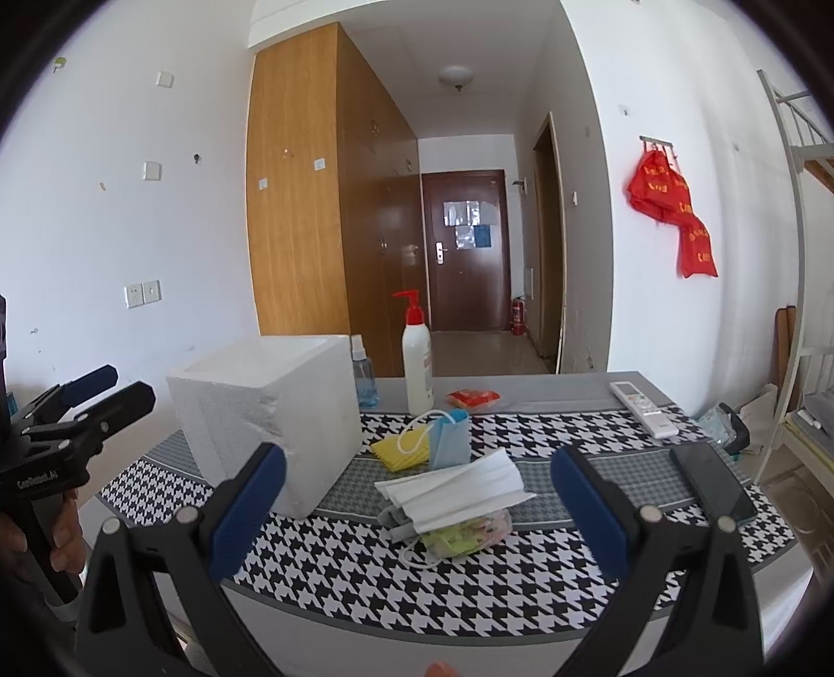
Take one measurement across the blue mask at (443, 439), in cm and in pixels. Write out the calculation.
Actual size ≈ 4.6 cm
Opposite edges: (428, 439), (470, 439)
Size in the image = 470 − 428 = 42 px
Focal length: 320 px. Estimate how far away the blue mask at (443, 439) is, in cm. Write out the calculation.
Depth = focal length × actual size / size in the image = 320 × 4.6 / 42 = 35.0 cm
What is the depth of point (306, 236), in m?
1.490
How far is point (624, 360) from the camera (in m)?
1.291
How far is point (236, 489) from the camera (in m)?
0.076
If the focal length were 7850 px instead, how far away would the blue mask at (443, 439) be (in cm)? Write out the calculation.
Depth = focal length × actual size / size in the image = 7850 × 4.6 / 42 = 859.8 cm
